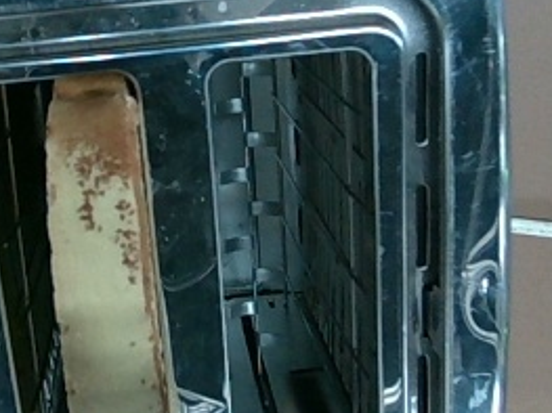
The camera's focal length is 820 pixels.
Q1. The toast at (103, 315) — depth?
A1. 6.7 in

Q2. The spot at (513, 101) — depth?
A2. 15.1 in

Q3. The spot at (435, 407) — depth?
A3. 8.7 in

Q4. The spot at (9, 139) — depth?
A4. 7.3 in

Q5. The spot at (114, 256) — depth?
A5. 6.5 in

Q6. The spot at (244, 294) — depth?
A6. 13.6 in

